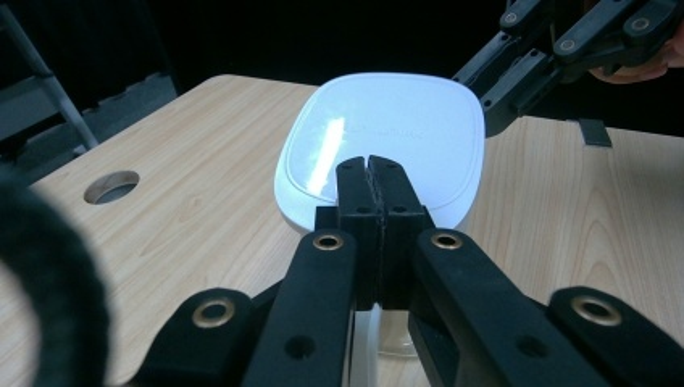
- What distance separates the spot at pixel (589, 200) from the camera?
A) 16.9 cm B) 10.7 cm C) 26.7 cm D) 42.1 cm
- C) 26.7 cm
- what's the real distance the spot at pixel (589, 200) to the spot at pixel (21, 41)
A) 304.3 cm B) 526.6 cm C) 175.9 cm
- C) 175.9 cm
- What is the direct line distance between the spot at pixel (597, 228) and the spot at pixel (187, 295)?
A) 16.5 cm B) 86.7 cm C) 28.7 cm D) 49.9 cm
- C) 28.7 cm
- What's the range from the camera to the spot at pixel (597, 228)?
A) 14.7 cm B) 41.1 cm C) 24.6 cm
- C) 24.6 cm
